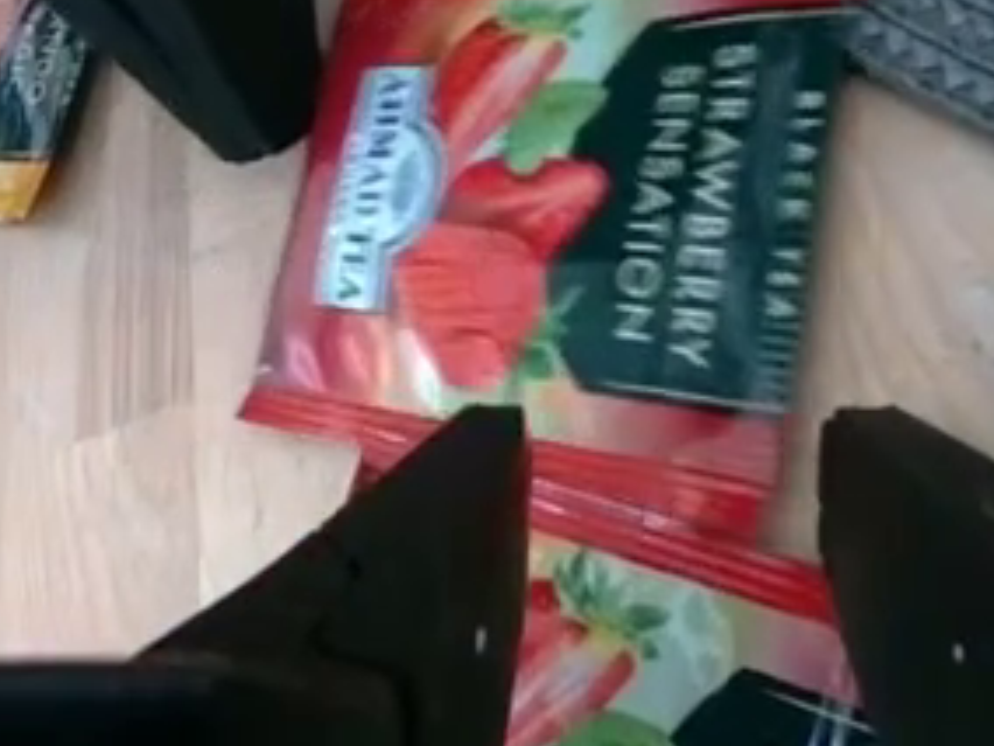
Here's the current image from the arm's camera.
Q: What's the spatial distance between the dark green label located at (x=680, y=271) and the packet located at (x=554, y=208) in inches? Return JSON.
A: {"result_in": 0.8}
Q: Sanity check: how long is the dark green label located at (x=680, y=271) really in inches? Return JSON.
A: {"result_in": 1.7}
